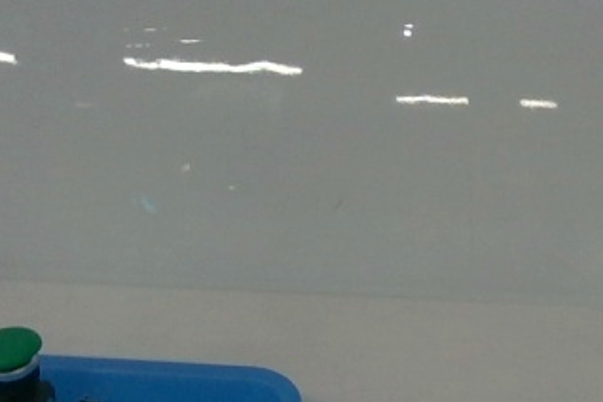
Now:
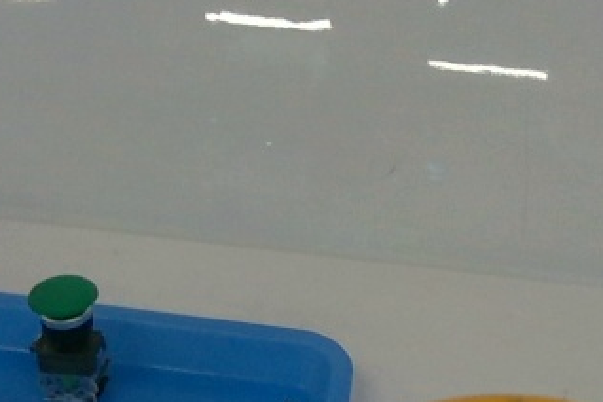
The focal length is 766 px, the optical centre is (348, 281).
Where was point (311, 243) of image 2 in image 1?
[265, 280]
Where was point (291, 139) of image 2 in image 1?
[237, 179]
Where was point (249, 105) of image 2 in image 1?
[194, 149]
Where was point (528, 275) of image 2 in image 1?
[480, 298]
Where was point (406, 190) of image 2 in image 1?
[354, 222]
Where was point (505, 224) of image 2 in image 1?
[454, 249]
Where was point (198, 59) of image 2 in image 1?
[140, 108]
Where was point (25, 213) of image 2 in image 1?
out of view
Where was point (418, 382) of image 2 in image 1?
out of view
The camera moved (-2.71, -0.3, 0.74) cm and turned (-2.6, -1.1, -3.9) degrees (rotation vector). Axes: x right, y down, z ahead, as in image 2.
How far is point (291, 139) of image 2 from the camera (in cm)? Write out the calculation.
Match in image 1: (237, 179)
Lens distortion: small
With the camera's turn undone = (237, 179) rotated by (2.6, 1.1, 3.9) degrees = (260, 137)
Parallax in x = 260 - 291 = -31 px
Pixels from centre = 260 - 348 = -88 px
Depth = (focal length × move right - pixels from centre × move ahead) / parallax = (766 × (-2.71) - (-88) × 0.74) / (-31) = (-2075.86 - (-65.12)) / (-31) = -2010.74 / (-31) = 64.9 cm
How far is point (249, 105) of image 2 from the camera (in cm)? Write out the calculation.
Match in image 1: (194, 149)
Lens distortion: small
With the camera's turn undone = (194, 149) rotated by (2.6, 1.1, 3.9) degrees = (218, 104)
Parallax in x = 218 - 249 = -31 px
Pixels from centre = 218 - 348 = -130 px
Depth = (focal length × move right - pixels from centre × move ahead) / parallax = (766 × (-2.71) - (-130) × 0.74) / (-31) = (-2075.86 - (-96.2)) / (-31) = -1979.66 / (-31) = 63.9 cm
